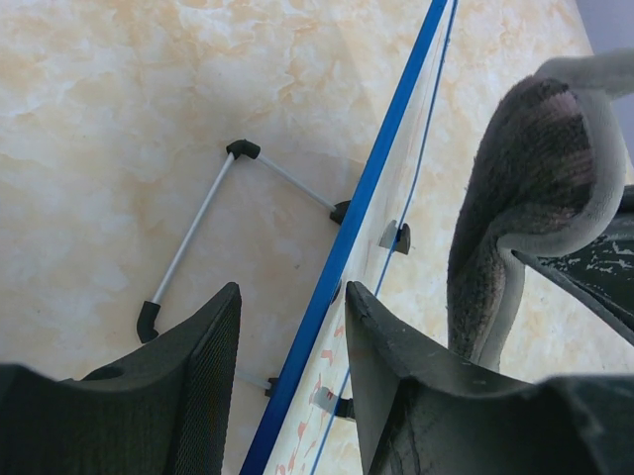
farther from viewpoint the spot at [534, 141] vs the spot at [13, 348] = The spot at [13, 348]
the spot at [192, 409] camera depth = 7.3 cm
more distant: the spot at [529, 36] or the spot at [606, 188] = The spot at [529, 36]
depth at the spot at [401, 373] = 7.4 cm
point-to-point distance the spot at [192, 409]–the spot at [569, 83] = 12.1 cm
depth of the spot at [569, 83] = 11.6 cm
